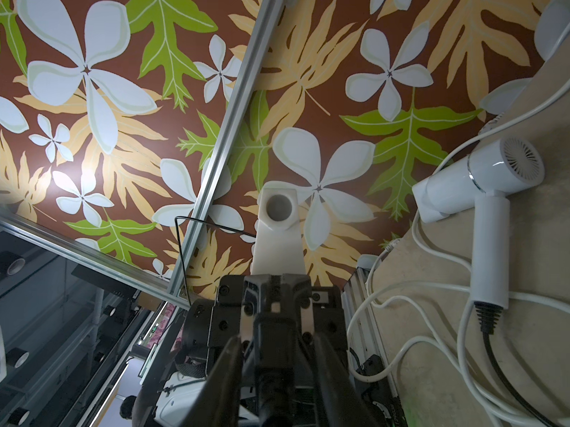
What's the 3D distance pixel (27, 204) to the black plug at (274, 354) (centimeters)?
About 81.0 centimeters apart.
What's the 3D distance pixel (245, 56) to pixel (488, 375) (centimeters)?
About 51.6 centimeters apart.
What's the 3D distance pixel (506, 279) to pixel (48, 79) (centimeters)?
About 79.7 centimeters apart.
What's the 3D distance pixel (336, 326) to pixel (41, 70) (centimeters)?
About 66.7 centimeters apart.
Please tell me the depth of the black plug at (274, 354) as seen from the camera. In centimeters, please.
Maybe 9.5 centimeters.
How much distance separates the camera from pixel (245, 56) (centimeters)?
Estimated at 39.6 centimeters.
